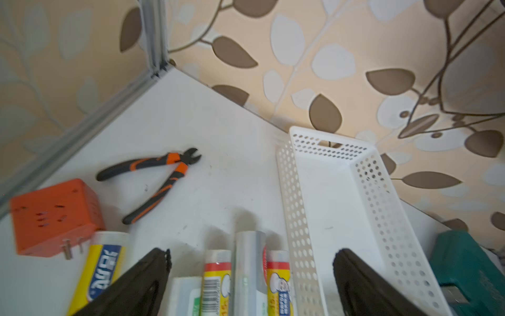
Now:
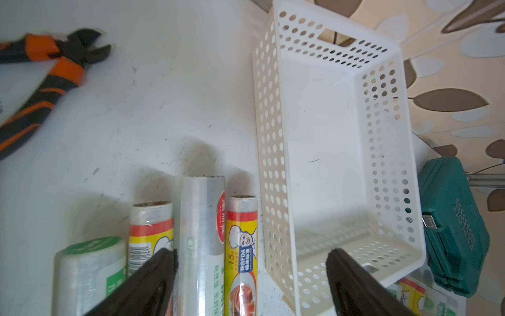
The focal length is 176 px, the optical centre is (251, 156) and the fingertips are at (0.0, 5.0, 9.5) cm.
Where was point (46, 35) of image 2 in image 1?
[175, 152]
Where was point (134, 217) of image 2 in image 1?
[208, 257]
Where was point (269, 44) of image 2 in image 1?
[289, 150]
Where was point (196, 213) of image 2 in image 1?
[248, 257]
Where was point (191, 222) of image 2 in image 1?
[245, 264]
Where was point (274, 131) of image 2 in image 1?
[296, 201]
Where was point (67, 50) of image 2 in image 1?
[183, 158]
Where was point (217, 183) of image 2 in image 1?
[261, 236]
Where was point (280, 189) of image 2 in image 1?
[305, 243]
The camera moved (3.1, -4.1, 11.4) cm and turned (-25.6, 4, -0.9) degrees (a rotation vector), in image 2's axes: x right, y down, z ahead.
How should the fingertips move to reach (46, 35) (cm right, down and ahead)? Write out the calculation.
In image 1: (175, 152)
Lens distortion: small
With the camera's turn undone = (175, 152) rotated by (25.6, -4, 0.9) degrees = (150, 63)
Parallax in x = 150 - 46 = 104 px
Pixels from centre = 150 - 251 = -101 px
Depth = (focal length * move right - pixels from centre * move ahead) / parallax = (176 * 3.1 - (-101) * 11.4) / 104 = (545.6 - (-1151.4)) / 104 = 1697 / 104 = 16.3 cm
Right of the camera: about -19.0 cm
Down from the camera: about -10.5 cm
Offset = (right, down, depth) - fingertips = (-19.0, -10.5, 16.3) - (0.0, 5.0, 9.5) = (-19.0, -15.5, 6.8) cm
If I closed now, would that point be between the fingertips? no
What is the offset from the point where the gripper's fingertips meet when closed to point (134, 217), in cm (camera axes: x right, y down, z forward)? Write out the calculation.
In image 1: (208, 257)
Lens distortion: small
With the camera's turn undone = (208, 257) rotated by (25.6, -4, 0.9) degrees = (200, 169)
Parallax in x = 200 - 134 = 66 px
Pixels from centre = 200 - 251 = -51 px
Depth = (focal length * move right - pixels from centre * move ahead) / parallax = (176 * 3.1 - (-51) * 11.4) / 66 = (545.6 - (-581.4)) / 66 = 1127 / 66 = 17.1 cm
Right of the camera: about -11.4 cm
Down from the camera: about 5.5 cm
Offset = (right, down, depth) - fingertips = (-11.4, 5.5, 17.1) - (0.0, 5.0, 9.5) = (-11.4, 0.5, 7.6) cm
If I closed now, would that point be between the fingertips? no
